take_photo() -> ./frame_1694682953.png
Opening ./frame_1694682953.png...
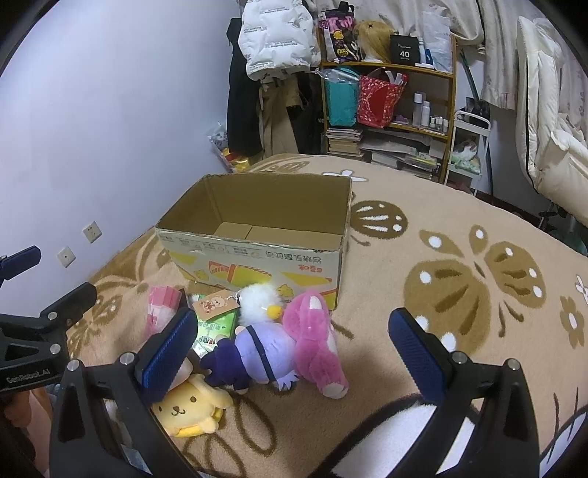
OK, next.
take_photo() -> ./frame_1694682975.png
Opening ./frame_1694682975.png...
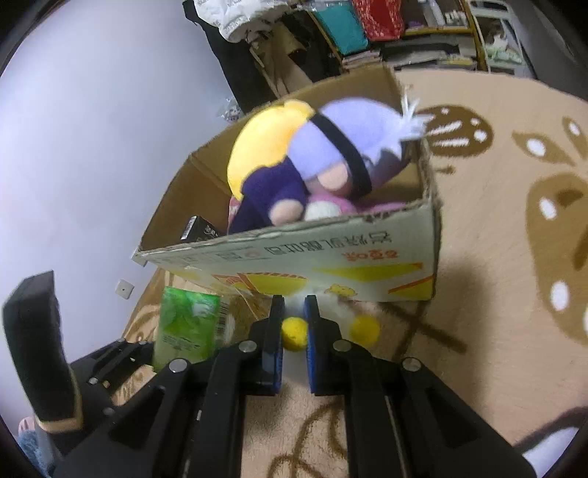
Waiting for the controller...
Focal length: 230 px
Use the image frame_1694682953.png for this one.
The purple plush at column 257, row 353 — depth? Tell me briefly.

Around 8 inches.

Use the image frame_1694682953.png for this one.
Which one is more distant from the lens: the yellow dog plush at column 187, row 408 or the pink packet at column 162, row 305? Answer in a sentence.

The farther one is the pink packet.

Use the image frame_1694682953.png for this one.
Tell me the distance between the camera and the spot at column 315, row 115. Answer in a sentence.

I'd estimate 46 inches.

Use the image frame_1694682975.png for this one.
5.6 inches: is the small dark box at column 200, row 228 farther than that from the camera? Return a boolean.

True

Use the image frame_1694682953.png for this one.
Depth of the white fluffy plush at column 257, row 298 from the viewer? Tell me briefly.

Depth: 10 inches.

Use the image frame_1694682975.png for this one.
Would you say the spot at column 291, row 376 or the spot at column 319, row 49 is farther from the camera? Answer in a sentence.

I think the spot at column 319, row 49.

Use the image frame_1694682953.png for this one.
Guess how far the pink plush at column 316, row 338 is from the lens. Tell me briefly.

Somewhere near 8 inches.

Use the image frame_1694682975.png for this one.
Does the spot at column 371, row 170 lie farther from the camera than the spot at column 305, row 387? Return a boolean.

False

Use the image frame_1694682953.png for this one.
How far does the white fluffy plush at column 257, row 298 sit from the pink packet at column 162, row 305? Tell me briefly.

5 inches

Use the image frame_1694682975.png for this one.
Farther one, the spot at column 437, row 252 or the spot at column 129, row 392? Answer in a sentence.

That would be the spot at column 129, row 392.

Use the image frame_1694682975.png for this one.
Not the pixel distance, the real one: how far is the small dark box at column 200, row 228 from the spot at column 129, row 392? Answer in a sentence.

My estimate is 12 inches.

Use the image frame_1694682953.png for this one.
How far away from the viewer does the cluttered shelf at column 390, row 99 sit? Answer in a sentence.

It's roughly 32 inches from the lens.

